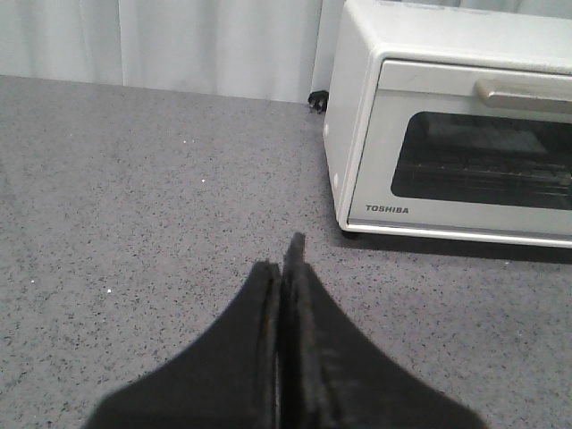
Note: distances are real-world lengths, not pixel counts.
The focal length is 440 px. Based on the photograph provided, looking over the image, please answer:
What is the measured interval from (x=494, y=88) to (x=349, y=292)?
20.4 cm

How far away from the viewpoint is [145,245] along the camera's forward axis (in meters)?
0.420

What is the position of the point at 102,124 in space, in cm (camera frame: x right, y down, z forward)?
(-25.7, -9.8, 61.5)

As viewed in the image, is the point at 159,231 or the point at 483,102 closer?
the point at 483,102

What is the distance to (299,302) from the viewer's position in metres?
0.096

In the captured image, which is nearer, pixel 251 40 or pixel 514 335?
pixel 514 335

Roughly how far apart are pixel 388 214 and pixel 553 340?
0.169 metres

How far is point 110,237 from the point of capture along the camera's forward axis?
42.5 centimetres

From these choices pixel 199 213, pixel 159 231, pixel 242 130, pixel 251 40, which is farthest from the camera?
pixel 251 40

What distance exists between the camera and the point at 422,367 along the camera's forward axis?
33.4 centimetres

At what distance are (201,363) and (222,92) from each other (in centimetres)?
70.6

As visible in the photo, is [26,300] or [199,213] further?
[199,213]

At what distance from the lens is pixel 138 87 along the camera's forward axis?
2.407 feet

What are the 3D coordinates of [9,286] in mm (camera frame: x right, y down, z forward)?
(-229, 76, 365)

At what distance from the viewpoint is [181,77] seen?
28.47 inches

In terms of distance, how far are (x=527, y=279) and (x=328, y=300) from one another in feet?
1.331

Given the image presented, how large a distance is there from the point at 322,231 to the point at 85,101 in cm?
44.3

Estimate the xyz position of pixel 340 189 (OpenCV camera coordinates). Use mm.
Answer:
(52, -5, 424)

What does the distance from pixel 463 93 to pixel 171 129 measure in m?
0.414

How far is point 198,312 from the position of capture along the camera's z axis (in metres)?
0.360

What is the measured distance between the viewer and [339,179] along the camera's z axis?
0.433m

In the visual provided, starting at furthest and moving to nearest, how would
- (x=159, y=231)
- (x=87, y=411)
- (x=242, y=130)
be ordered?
1. (x=242, y=130)
2. (x=159, y=231)
3. (x=87, y=411)

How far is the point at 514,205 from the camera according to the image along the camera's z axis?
1.347ft
